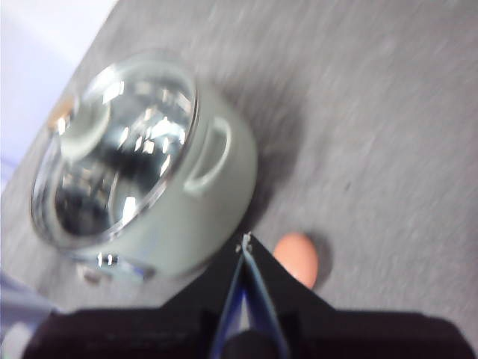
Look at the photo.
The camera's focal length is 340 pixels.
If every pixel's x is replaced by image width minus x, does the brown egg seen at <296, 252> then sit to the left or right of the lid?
left

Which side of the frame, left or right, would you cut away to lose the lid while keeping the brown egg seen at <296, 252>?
left

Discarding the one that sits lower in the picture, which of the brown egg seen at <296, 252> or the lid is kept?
the lid

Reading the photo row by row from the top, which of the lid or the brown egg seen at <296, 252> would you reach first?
the lid

